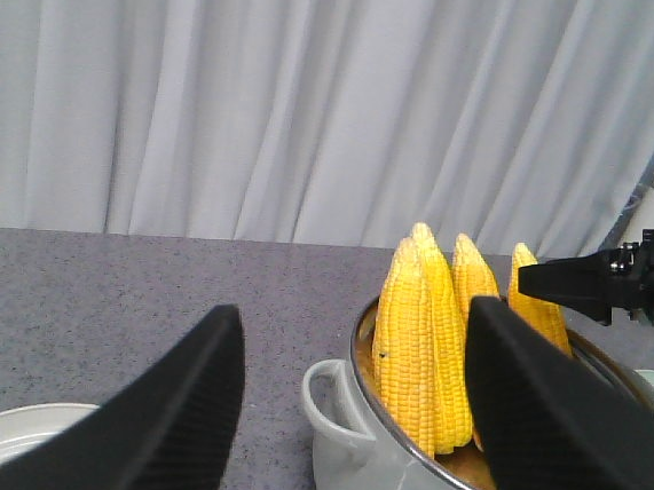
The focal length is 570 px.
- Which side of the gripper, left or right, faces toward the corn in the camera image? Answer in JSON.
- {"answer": "right"}
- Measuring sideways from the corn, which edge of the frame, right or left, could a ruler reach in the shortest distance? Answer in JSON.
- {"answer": "right"}
